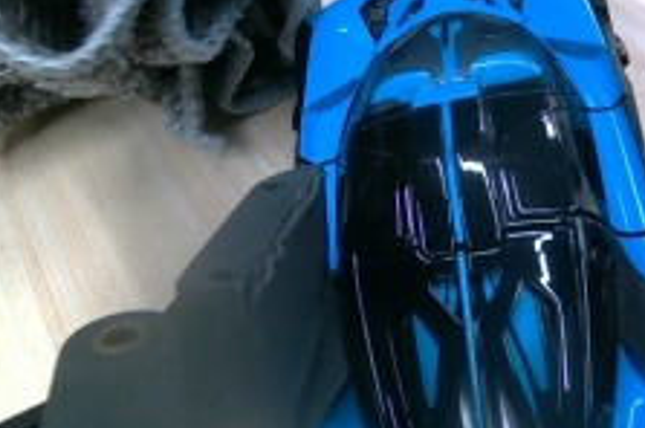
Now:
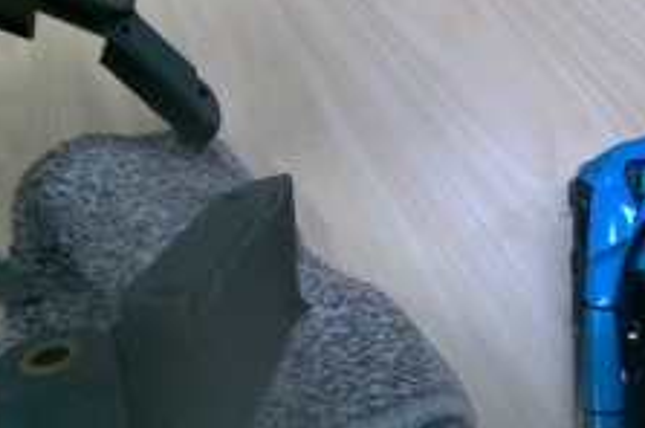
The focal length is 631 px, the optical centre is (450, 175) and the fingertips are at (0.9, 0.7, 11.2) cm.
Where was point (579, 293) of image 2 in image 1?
[297, 151]
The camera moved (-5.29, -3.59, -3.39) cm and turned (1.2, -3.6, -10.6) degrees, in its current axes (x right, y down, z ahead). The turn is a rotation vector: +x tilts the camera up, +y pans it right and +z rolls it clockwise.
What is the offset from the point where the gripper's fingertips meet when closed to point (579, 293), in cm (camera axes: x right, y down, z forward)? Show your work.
Match in image 1: (297, 151)
Lens distortion: small
Corrected for the turn = (297, 151) rotated by (-1.2, 3.6, 10.6) degrees = (344, 141)
Parallax in x = 344 - 579 = -235 px
Pixels from centre = 344 - 450 = -106 px
Depth = (focal length * move right - pixels from centre * move ahead) / parallax = (631 * (-5.29) - (-106) * (-3.39)) / (-235) = (-3337.99 - 359.34) / (-235) = -3697.33 / (-235) = 15.7 cm
Right of the camera = (x - centre x) * depth / focal length = (579 - 450) * 15.7 / 631 = 3.2 cm
Down from the camera = (y - centre y) * depth / focal length = (293 - 175) * 15.7 / 631 = 2.9 cm
Offset = (right, down, depth) - fingertips = (3.2, 2.9, 15.7) - (0.9, 0.7, 11.2) = (2.3, 2.2, 4.5) cm
Between the fingers? no
